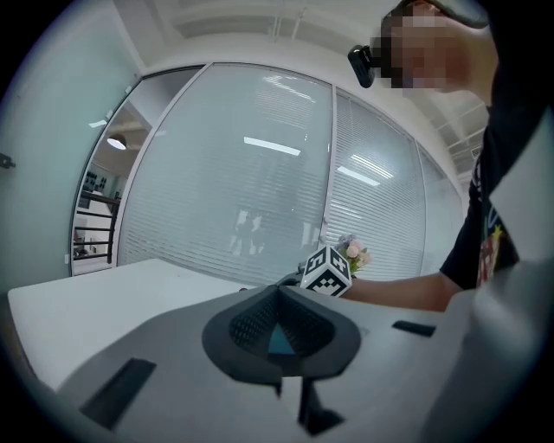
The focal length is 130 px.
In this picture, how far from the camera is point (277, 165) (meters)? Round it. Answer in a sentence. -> From the lens, point (277, 165) is about 0.63 meters away.
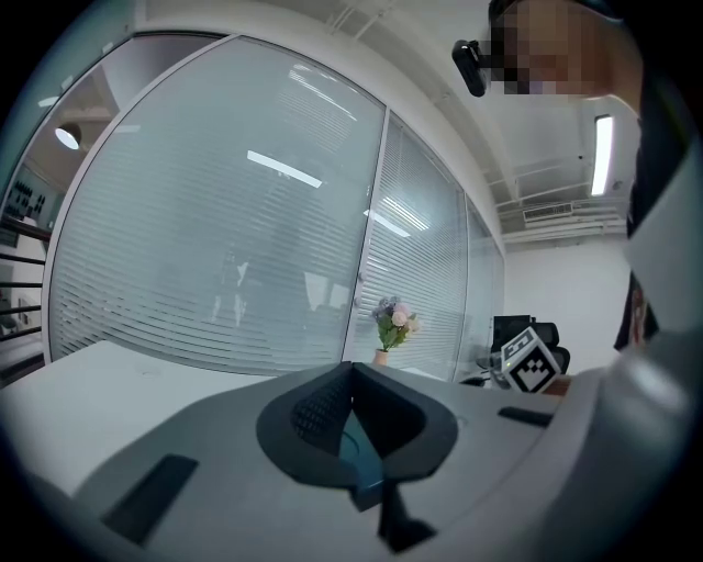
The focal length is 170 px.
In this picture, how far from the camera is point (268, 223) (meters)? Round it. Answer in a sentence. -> From the lens, point (268, 223) is about 0.46 meters away.
